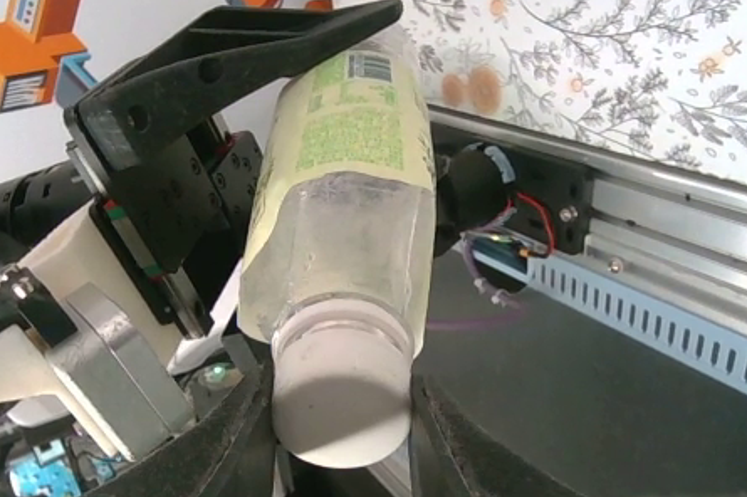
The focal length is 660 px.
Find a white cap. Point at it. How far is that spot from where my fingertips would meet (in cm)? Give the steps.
Where the fingertips would meet: at (344, 383), depth ≈ 14.9 cm
White cap: at (343, 351), depth ≈ 13.5 cm
Ahead = object depth - fingertip depth = 13.5 - 14.9 = -1.4 cm
Right of the fingertips ≈ 0.0 cm
Down from the fingertips ≈ -0.8 cm
Total distance = √(ahead² + right² + down²) = √((-1.4)² + 0.0² + (-0.8)²) = 1.6 cm
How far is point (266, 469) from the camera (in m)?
0.089
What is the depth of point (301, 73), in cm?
22.9
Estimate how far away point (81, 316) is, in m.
0.178
